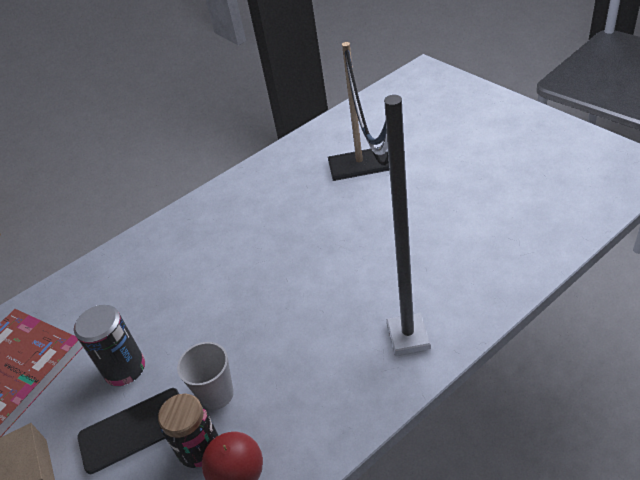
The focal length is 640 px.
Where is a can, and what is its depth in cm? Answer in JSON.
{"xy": [110, 345], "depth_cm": 90.7}
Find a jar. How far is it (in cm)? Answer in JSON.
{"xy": [186, 428], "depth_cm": 79.8}
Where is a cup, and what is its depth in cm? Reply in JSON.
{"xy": [204, 369], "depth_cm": 93.5}
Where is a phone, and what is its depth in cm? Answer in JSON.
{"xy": [122, 433], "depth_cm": 90.7}
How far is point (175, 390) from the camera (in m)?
0.946
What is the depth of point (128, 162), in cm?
270.9
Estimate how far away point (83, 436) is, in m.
0.912
